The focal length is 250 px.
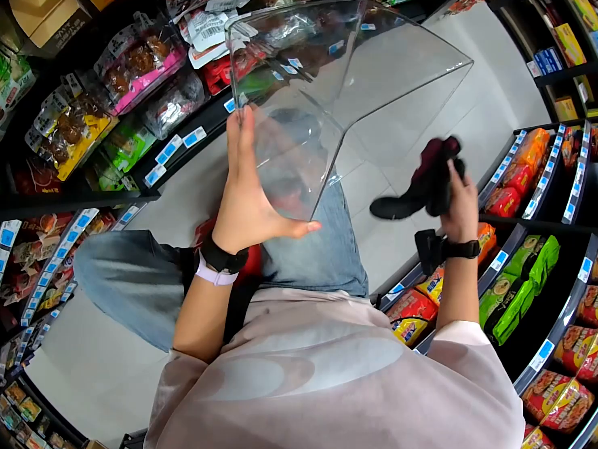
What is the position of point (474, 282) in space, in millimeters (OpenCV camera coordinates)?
(264, 94, 301)

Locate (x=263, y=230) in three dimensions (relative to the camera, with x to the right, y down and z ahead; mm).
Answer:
(-38, 7, 268)

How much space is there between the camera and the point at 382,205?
39.8 cm

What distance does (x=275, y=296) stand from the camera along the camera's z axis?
378 millimetres

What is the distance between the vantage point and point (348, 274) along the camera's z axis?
0.427 meters

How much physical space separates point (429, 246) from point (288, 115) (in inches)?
13.09

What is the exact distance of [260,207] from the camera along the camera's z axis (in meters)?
0.266

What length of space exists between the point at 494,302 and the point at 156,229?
3.951 feet

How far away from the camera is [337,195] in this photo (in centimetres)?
44.1

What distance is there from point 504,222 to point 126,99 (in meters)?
1.319

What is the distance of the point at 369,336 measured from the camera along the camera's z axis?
0.769 feet

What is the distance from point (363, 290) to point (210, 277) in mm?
291

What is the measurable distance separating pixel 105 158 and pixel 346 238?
29.02 inches

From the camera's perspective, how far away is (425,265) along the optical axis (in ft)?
1.129

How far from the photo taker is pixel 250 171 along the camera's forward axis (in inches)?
9.88

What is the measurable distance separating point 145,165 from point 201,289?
0.647 metres

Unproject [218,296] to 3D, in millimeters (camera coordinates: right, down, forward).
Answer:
(-102, 93, 296)

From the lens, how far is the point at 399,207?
38.6 cm
